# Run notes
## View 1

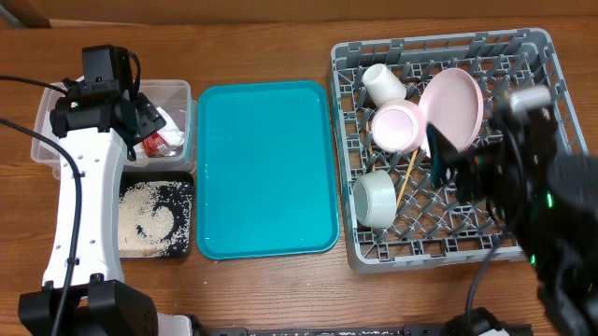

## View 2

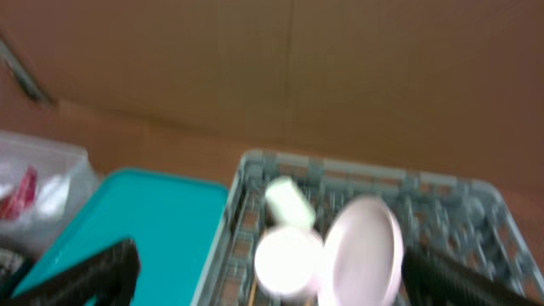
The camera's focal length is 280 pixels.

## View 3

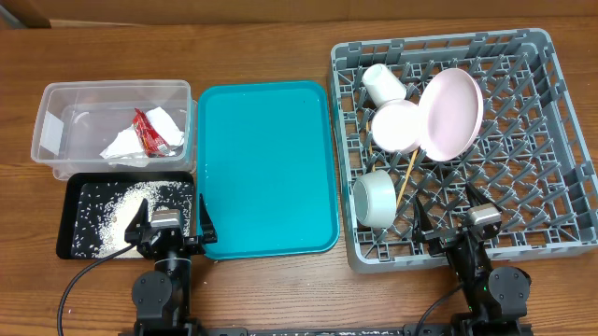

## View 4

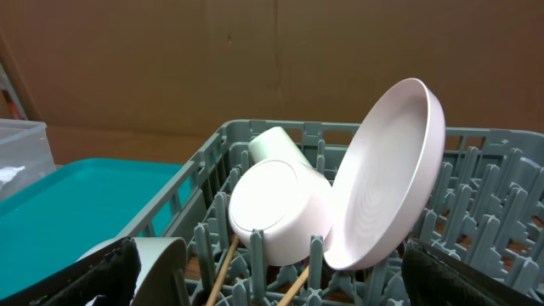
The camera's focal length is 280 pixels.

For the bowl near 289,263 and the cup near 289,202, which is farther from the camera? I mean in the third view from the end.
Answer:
the cup
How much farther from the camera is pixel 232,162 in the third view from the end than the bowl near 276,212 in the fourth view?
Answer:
44.6 cm
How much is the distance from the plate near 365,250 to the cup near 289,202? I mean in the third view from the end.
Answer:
13.9 cm
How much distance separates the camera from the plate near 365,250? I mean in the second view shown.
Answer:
39.8 cm
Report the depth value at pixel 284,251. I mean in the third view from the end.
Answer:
41.1 cm
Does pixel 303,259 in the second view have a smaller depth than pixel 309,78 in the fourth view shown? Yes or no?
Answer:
yes
